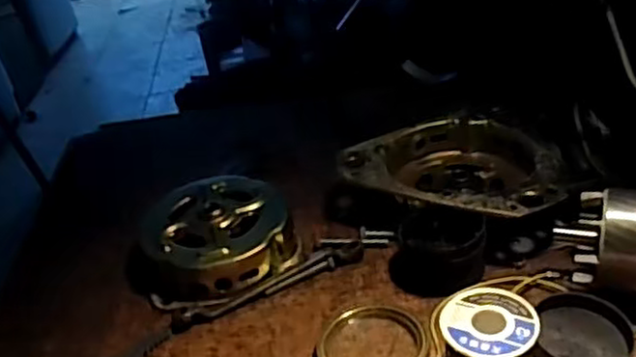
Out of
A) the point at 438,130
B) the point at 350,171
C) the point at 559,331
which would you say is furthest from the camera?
the point at 438,130

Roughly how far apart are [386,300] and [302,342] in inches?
2.48

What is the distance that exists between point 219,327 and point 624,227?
0.263m

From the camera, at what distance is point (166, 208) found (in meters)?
0.540

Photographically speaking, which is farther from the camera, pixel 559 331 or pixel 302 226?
pixel 302 226

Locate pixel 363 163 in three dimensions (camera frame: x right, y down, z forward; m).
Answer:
(0.035, -0.011, 0.542)

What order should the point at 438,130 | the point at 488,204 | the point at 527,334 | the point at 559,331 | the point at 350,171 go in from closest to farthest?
the point at 527,334, the point at 559,331, the point at 488,204, the point at 350,171, the point at 438,130

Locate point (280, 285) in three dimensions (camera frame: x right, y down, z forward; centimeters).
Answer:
(-2.6, 7.5, 49.4)

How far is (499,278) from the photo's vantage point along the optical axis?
0.475 metres

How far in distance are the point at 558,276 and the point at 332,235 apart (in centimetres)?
16.7

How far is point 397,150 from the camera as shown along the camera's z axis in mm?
577

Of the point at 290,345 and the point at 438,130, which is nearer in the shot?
the point at 290,345

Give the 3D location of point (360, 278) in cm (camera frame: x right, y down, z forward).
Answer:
(2.9, 7.0, 49.2)

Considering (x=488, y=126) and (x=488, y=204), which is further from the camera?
(x=488, y=126)

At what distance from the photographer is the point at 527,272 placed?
474 millimetres

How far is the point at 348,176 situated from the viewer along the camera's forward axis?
527 millimetres

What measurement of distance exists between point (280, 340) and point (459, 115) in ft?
0.842

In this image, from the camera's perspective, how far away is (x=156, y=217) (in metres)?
0.534

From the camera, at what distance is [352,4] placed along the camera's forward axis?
203.5cm

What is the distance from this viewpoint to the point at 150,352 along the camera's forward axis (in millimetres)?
458

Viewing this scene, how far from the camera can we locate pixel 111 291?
519mm

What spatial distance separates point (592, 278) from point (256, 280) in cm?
22.1

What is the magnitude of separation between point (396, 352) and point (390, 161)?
17.3 centimetres
